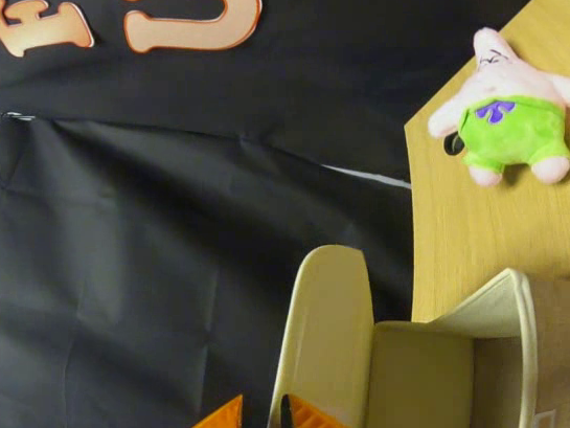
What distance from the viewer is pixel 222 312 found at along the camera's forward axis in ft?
2.676

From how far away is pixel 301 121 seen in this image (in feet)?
3.179

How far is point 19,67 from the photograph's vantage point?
725 mm

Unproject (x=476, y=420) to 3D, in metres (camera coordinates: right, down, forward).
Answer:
(0.226, 0.255, 0.275)

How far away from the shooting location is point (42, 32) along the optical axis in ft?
1.980

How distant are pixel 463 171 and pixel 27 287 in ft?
3.596

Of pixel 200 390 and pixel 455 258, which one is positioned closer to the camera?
pixel 455 258

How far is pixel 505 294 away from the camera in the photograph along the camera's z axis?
0.632ft

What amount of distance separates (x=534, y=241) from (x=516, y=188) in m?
0.086

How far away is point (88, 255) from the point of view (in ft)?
2.685

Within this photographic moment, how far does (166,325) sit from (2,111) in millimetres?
1145

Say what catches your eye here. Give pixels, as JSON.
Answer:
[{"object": "brown fabric storage box", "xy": [561, 386]}]

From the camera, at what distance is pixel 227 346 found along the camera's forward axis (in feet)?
2.573

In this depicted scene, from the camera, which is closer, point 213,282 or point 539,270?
point 539,270

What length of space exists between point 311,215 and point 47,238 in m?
0.774

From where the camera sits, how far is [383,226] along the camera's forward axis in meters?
0.990

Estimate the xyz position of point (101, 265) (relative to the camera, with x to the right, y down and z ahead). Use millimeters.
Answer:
(-487, 146, 814)

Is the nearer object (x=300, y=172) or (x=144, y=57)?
(x=144, y=57)
